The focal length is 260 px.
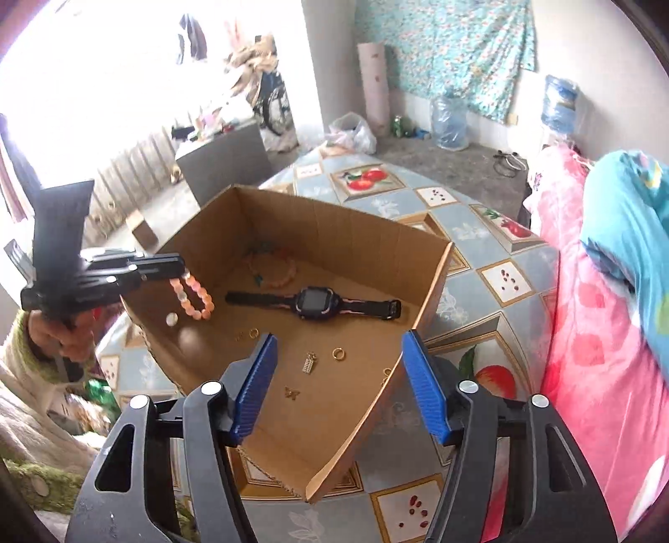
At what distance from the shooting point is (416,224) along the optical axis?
369 mm

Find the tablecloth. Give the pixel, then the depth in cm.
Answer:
(494, 267), 29.1 cm

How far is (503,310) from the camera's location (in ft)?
0.826

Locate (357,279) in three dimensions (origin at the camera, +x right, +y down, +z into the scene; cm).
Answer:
(1.8, 0.6, 30.3)

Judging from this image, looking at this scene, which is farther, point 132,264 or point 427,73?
point 427,73

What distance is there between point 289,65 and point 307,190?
1.561 m

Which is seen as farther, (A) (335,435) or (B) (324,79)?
(B) (324,79)

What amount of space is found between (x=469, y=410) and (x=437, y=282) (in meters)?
0.134

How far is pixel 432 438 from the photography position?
0.601 feet

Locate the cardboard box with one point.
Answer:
[431,276]

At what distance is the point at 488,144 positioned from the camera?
1.542m

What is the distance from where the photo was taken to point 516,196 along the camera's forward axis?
45.76 inches

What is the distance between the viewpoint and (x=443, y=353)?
235 mm

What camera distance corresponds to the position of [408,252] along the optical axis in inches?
9.12

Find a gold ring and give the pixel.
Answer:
(339, 354)

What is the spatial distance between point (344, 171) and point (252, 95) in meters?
1.624

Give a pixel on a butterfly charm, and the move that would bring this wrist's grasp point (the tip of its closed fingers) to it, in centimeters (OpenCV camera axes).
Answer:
(292,393), offset (-5.1, 8.1, 10.3)

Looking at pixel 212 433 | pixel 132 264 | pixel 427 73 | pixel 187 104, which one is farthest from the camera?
pixel 187 104

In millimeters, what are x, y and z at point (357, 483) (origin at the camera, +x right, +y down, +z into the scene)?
(13, 181, 167)

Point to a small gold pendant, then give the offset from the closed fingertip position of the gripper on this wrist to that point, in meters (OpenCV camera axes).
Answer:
(308,362), offset (-0.035, 0.054, 0.123)

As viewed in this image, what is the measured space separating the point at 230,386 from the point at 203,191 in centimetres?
168.7

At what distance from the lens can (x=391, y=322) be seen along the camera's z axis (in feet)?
0.888

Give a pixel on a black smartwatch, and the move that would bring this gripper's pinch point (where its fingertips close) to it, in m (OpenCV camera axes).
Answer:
(312,304), offset (-0.035, -0.003, 0.155)
